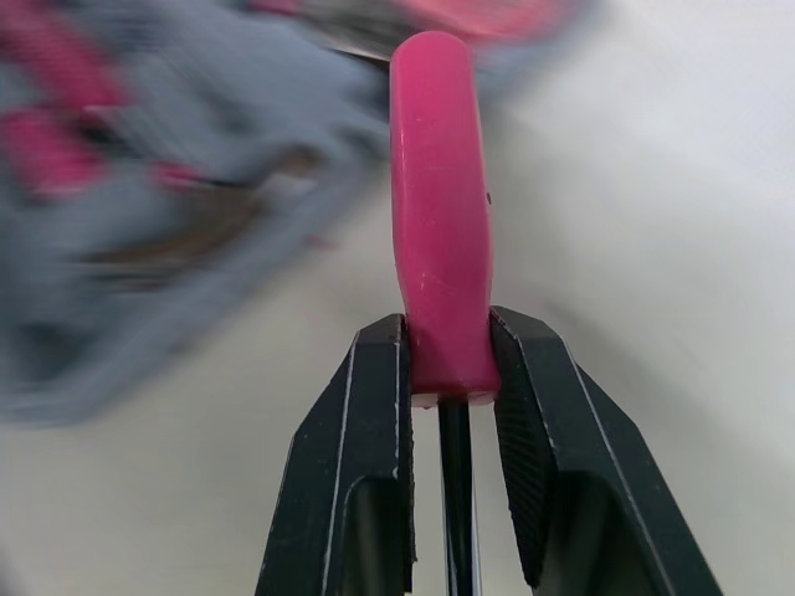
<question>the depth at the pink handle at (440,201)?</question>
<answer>3.7 in</answer>
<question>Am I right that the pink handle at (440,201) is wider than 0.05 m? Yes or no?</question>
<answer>no</answer>
